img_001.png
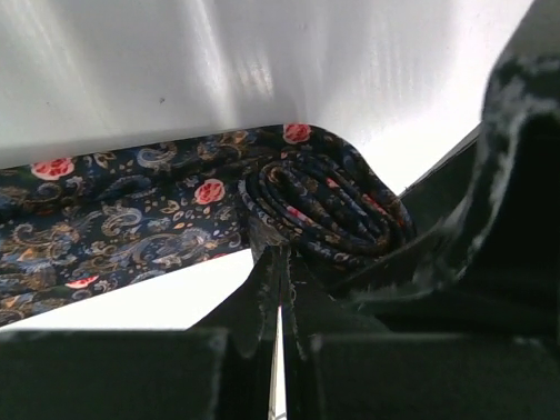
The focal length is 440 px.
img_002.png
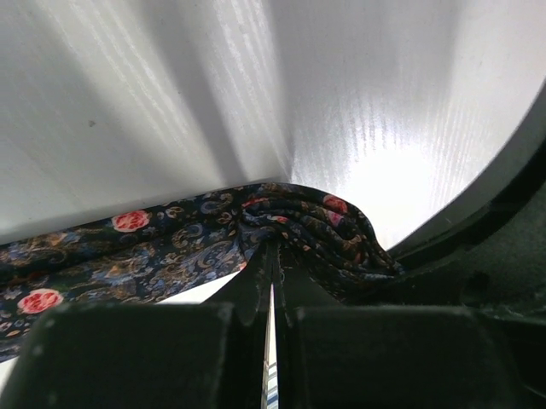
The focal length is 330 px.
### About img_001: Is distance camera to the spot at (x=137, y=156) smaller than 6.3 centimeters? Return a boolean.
False

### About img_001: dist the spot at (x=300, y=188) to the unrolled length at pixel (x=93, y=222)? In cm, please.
7.2 centimeters.

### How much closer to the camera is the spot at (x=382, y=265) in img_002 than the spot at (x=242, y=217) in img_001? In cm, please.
3.9 centimeters.

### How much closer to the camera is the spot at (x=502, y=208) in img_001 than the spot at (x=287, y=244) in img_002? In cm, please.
7.4 centimeters.

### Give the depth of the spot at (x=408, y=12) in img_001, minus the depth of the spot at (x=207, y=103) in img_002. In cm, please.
4.5 centimeters.

